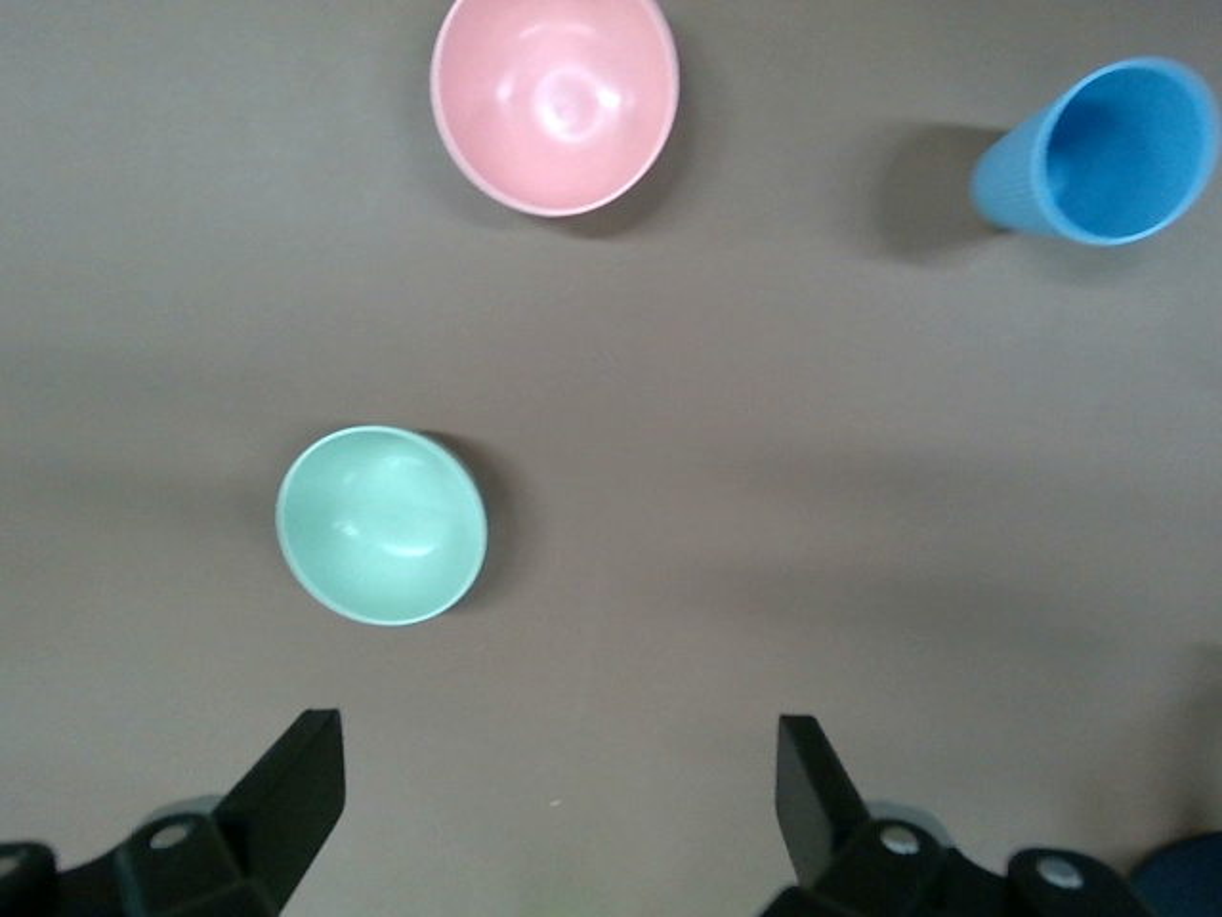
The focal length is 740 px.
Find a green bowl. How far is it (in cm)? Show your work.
Location: (379, 511)
Edge pixels: (381, 426), (381, 623)
Span in pixels = 623 - 426 = 197 px
Real span ≈ 13.5 cm
Distance = focal length · real span / span in pixels = 740 · 13.5 / 197 = 50.7 cm
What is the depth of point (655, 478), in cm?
51.3
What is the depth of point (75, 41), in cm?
46.3
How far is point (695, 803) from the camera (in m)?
0.57
